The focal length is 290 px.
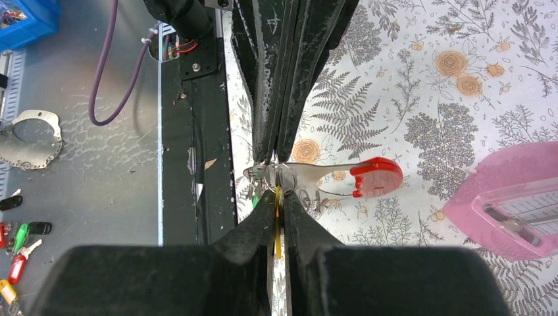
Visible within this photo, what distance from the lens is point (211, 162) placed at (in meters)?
0.449

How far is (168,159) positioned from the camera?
467 mm

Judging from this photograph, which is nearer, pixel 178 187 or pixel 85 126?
pixel 178 187

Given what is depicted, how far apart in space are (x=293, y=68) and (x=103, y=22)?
660mm

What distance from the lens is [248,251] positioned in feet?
0.238

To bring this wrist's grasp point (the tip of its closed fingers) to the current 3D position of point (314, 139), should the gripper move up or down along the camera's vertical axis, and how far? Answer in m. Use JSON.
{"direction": "up", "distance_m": 0.050}

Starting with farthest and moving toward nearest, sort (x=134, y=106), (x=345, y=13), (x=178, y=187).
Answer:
(x=134, y=106) → (x=178, y=187) → (x=345, y=13)

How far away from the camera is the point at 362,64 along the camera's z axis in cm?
42.8

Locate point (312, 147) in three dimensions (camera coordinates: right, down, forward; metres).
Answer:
(0.045, -0.020, 0.417)

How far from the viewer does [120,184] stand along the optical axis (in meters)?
0.481

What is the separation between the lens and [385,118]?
15.79 inches

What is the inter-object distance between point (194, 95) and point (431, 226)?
410mm

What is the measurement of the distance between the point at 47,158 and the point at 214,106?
0.341 meters

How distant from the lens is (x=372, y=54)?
42.8 cm

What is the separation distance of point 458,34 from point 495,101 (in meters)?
0.111

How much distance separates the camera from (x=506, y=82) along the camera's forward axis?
37.4cm

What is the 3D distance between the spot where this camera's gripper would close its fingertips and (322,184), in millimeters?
258

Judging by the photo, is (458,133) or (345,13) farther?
(458,133)

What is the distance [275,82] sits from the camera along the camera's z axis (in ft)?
0.354

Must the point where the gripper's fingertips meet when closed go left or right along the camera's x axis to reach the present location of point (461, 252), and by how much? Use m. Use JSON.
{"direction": "right", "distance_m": 0.022}

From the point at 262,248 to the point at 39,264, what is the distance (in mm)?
598

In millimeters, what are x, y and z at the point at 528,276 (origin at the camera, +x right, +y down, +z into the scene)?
(281, 131, 321)

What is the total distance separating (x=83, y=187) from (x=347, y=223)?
1.493 ft

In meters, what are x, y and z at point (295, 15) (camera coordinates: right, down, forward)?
(0.005, -0.053, 0.103)

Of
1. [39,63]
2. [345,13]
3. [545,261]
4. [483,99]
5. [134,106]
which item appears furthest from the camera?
[39,63]

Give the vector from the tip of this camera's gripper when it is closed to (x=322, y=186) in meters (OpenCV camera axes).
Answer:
(0.058, 0.017, 0.251)

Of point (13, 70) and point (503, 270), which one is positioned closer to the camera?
point (503, 270)
